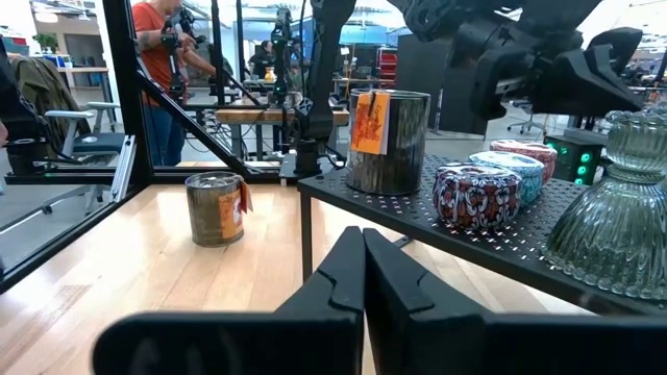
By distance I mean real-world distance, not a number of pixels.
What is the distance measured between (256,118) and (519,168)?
103.6 cm

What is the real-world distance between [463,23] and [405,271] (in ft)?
1.393

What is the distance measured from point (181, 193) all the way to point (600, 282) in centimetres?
68.6

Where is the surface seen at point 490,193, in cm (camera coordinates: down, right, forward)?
(0.4, 12.0, 25.8)

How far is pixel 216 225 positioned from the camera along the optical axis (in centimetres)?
49.1

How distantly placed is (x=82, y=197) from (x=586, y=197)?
0.794 meters

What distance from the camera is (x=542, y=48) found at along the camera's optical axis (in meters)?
0.322

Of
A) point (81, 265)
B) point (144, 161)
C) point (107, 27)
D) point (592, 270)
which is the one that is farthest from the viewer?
point (144, 161)

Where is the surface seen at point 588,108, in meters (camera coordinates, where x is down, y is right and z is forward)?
(-0.074, 0.236, 0.309)

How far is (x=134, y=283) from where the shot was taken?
0.407 meters

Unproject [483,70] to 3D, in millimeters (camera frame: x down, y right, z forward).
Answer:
(-110, 138, 311)

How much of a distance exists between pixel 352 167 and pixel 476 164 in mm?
117

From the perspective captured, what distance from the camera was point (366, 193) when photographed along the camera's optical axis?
339 millimetres

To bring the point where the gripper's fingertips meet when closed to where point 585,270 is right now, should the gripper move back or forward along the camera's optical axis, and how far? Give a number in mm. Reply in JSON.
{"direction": "forward", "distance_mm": 103}

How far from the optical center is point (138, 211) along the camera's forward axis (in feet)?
1.980

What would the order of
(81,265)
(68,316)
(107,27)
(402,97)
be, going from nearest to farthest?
1. (402,97)
2. (68,316)
3. (81,265)
4. (107,27)

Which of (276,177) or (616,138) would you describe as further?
(276,177)

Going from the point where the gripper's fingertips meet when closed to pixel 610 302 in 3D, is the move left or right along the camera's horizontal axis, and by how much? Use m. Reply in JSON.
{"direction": "right", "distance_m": 0.150}

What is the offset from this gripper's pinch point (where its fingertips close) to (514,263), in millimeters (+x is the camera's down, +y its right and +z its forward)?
(31, 109, 113)

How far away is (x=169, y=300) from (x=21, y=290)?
7.09 inches

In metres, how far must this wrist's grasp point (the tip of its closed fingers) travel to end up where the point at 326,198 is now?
0.231

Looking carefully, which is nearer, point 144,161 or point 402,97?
point 402,97

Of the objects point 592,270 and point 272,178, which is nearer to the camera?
point 592,270

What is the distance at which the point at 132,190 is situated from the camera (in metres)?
0.701

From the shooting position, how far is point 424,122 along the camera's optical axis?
326 millimetres

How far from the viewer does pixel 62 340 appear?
1.056 ft

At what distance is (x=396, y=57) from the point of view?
351.4cm
